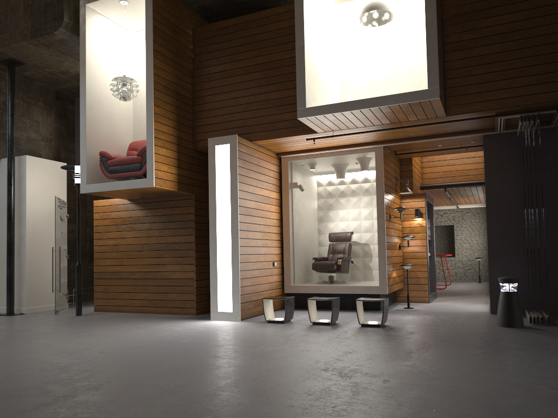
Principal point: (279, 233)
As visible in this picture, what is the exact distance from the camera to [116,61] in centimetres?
925

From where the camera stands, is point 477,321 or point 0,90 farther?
point 0,90

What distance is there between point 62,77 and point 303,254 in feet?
21.5

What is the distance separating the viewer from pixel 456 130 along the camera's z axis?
801 centimetres

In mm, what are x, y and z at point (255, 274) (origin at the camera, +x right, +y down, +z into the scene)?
(-405, 727, 8443)

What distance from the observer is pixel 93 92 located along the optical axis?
869 cm

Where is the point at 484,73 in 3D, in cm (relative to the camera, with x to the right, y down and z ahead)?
(296, -230, 695)

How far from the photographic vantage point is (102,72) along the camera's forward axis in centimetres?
890

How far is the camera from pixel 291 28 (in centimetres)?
821

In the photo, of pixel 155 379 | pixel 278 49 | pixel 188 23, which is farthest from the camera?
pixel 188 23

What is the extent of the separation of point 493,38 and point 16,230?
9.35m

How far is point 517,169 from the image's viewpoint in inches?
315

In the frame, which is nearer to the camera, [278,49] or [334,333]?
[334,333]

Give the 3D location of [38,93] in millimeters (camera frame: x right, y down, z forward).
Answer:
(-5482, -3188, 10998)

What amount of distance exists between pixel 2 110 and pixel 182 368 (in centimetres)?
837

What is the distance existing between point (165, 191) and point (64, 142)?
465cm

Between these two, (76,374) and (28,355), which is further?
(28,355)

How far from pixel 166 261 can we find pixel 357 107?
4.61 metres

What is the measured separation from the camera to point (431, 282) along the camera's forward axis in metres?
11.2

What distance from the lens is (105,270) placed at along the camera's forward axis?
9697 mm

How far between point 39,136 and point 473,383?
10.6 metres

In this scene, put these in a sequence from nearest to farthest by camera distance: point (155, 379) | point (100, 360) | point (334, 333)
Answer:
point (155, 379), point (100, 360), point (334, 333)

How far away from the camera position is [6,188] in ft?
32.8
